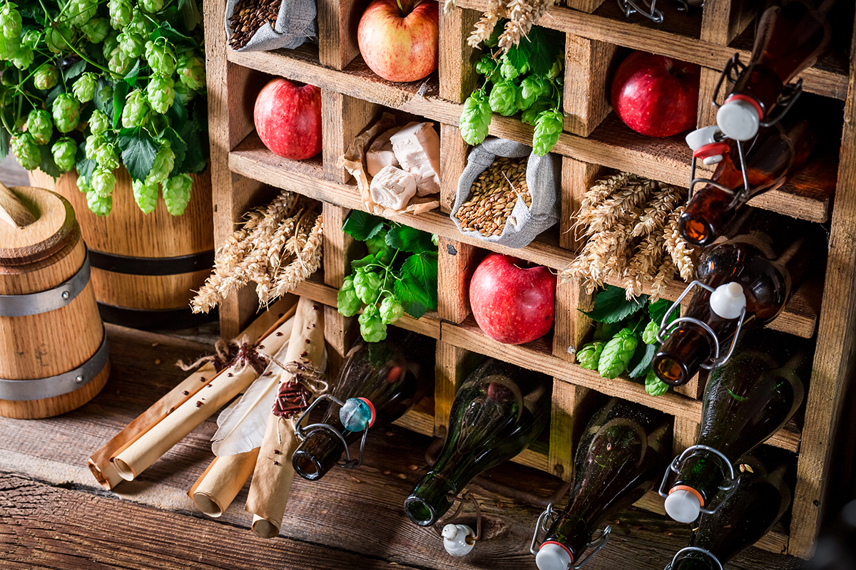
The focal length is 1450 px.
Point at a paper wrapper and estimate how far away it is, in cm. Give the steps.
Position in the image: (282, 432)
Edges: (258, 535), (309, 301)
Size in the image = sqrt((309 - 258)^2 + (535 - 301)^2) = 239 px
Physical size ≈ 21.3 cm
Depth = focal length * physical size / size in the image = 1450 * 21.3 / 239 = 129.2 cm
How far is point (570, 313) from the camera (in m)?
1.222
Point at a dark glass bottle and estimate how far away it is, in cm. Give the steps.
Position in the image: (740, 415)
Edges: (672, 517), (792, 335)
Size in the image = sqrt((792 - 672)^2 + (517 - 335)^2) = 218 px
Physical size ≈ 17.3 cm
Depth = focal length * physical size / size in the image = 1450 * 17.3 / 218 = 115.1 cm
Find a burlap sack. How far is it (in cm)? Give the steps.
Position in the image: (535, 181)
Edges: (478, 145), (546, 228)
Size in the image = sqrt((546 - 478)^2 + (228 - 145)^2) = 107 px
Physical size ≈ 8.7 cm
Depth = focal length * physical size / size in the image = 1450 * 8.7 / 107 = 117.9 cm
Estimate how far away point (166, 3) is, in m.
1.309
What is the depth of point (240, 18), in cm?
123.2
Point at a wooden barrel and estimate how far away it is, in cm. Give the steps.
Position in the image: (145, 254)
Edges: (37, 170), (206, 320)
Size in the image = sqrt((206 - 37)^2 + (320 - 170)^2) = 226 px
Physical size ≈ 22.7 cm
Depth = focal length * physical size / size in the image = 1450 * 22.7 / 226 = 145.6 cm
